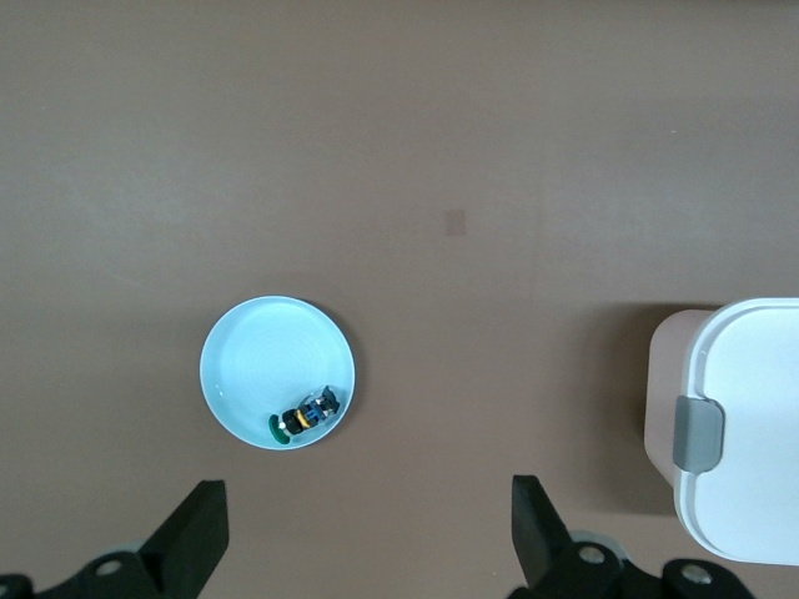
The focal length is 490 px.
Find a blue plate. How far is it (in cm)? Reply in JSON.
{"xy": [276, 348], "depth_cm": 58.2}
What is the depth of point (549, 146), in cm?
54.7
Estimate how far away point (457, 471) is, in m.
0.587
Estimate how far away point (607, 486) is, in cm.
57.9
